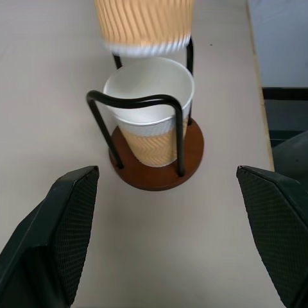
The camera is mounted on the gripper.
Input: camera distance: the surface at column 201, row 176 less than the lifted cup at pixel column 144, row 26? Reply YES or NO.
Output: NO
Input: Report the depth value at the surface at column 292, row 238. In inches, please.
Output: 2.7 inches
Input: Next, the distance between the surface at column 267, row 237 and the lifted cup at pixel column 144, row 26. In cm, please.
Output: 11.0 centimetres
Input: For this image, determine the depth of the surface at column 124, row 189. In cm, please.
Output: 24.6 centimetres
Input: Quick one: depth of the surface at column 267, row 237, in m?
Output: 0.081 metres
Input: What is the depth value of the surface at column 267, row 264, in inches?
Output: 3.2 inches
